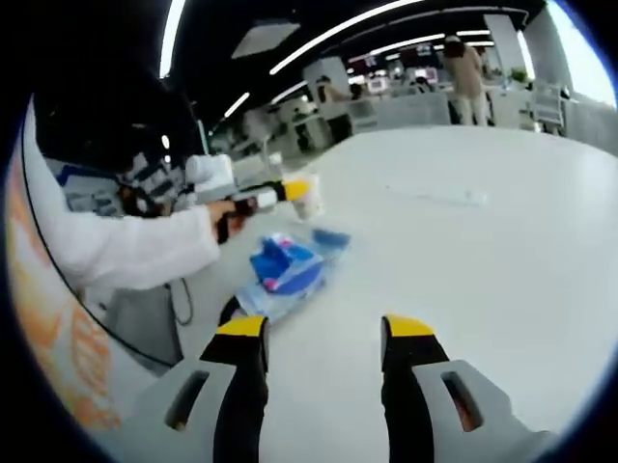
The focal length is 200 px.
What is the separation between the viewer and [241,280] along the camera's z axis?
410mm

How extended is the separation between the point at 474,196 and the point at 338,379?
398 millimetres

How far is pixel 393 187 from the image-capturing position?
46.9 cm

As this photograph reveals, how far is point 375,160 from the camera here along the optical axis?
657 mm

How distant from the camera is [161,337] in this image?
0.301 meters

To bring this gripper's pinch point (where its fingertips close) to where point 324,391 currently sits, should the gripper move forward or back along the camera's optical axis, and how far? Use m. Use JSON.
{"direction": "forward", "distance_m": 0.050}

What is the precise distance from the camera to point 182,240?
246 millimetres

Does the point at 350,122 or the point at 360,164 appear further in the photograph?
the point at 350,122

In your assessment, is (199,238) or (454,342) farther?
(199,238)

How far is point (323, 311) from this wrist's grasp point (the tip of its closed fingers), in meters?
0.163

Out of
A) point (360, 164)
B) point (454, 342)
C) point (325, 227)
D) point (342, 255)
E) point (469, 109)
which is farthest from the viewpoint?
point (469, 109)

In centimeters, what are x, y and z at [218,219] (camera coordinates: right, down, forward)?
(-16.0, -1.0, 29.5)

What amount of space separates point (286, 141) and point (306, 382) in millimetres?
4906

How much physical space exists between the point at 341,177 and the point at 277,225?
10.12 inches

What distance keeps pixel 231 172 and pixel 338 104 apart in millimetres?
3234

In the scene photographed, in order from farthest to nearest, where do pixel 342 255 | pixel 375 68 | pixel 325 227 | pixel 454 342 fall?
pixel 375 68 → pixel 325 227 → pixel 342 255 → pixel 454 342

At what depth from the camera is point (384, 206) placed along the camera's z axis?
422 mm

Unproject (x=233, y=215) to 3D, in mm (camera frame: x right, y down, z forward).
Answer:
(-145, -17, 320)

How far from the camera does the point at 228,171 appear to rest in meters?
0.275

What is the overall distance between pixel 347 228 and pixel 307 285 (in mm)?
157

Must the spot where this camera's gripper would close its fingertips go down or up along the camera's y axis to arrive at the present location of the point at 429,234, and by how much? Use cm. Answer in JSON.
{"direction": "up", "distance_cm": 4.0}

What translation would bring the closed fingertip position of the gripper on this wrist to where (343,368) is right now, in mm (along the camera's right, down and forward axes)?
(15, 112, 68)

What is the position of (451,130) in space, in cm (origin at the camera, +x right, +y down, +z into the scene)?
(53.6, -38.9, 64.9)

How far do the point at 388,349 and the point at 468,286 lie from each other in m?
0.212

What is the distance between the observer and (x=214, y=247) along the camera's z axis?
11.25 inches

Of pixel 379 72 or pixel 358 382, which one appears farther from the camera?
pixel 379 72

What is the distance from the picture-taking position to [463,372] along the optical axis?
1.70 inches
